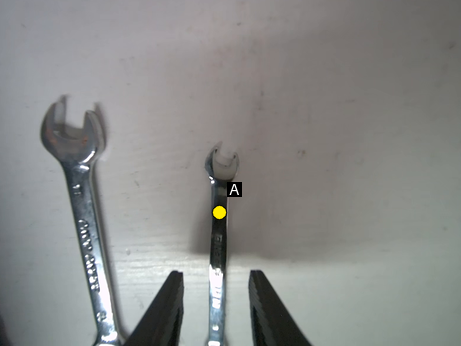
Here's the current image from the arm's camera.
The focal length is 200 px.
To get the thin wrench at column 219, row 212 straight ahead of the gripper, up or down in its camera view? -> up
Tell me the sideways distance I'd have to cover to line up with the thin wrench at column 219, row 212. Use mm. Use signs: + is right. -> 3
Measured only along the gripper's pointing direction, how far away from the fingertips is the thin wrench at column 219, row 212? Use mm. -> 19
